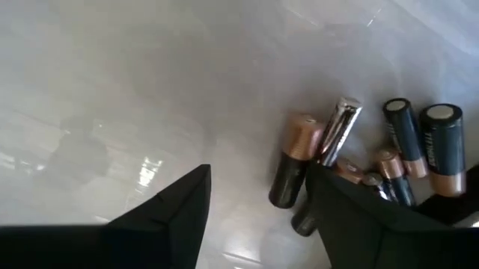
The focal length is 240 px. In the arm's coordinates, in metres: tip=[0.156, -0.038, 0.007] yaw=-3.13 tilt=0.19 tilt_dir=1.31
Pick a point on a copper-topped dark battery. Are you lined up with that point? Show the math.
Copper-topped dark battery: at (288, 173)
Where the gripper would land: (260, 155)
Offset right in the image ≈ 0.012 m
Offset up in the image ≈ -0.001 m
Image right, in the arm's axes = (cos(yaw), sin(yaw)) = (cos(-3.13), sin(-3.13)) = (-1.000, -0.012)
Image up, in the arm's axes = (-sin(yaw), cos(yaw)) = (0.012, -1.000)
Move = offset right · image right + offset up · image up = 0.012 · (-1.000, -0.012) + (-0.001) · (0.012, -1.000) = (-0.012, 0.001) m
Goal = tip + move = (0.156, -0.038) + (-0.012, 0.001) = (0.144, -0.037) m
Distance to move = √((-0.012)² + 0.001²) = 0.012 m
Lined up (within 0.02 m)? 0.012 < 0.02, so yes
